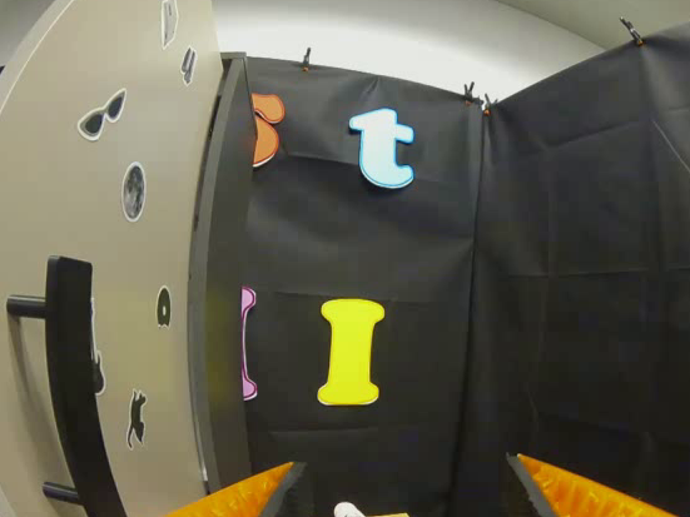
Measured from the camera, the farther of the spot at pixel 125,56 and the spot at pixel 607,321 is the spot at pixel 607,321.
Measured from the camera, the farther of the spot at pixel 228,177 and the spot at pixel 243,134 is the spot at pixel 243,134.
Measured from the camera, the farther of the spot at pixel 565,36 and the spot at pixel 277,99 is the spot at pixel 565,36.
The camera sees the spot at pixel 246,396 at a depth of 943 mm.
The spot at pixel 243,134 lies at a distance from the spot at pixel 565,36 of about 1976 mm.
